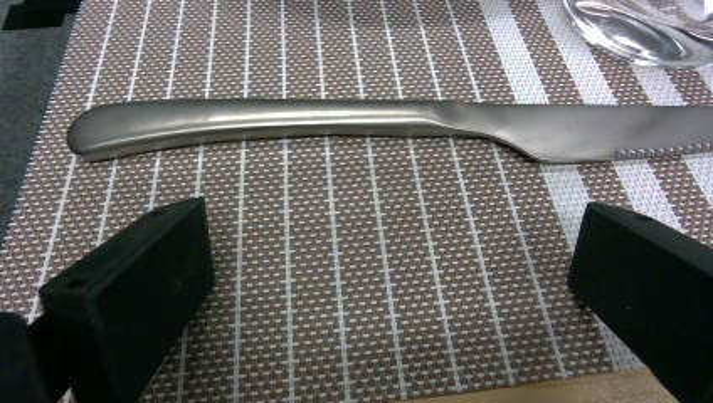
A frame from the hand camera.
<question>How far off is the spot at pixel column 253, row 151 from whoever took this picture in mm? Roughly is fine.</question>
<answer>About 111 mm.</answer>
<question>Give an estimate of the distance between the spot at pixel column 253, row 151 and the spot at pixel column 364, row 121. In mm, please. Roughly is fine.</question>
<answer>About 35 mm.</answer>
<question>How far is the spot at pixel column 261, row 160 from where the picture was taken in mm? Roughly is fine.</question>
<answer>About 110 mm.</answer>
